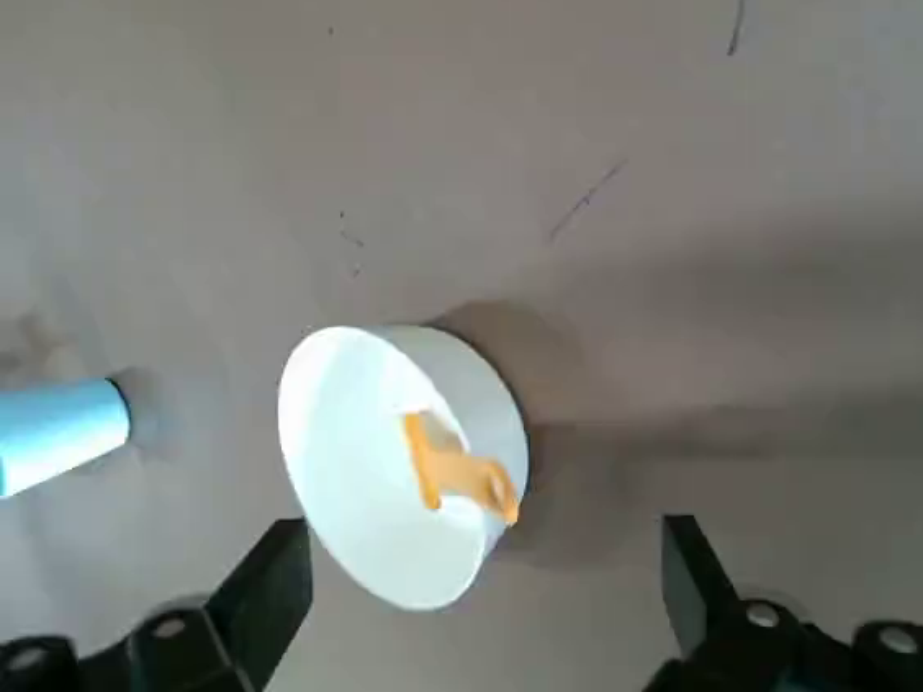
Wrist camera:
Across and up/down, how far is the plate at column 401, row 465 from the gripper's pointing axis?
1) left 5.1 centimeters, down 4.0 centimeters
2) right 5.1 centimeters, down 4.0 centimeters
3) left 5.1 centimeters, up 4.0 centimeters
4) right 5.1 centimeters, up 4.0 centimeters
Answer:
1) left 5.1 centimeters, down 4.0 centimeters
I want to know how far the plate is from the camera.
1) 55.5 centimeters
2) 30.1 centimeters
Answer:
2) 30.1 centimeters
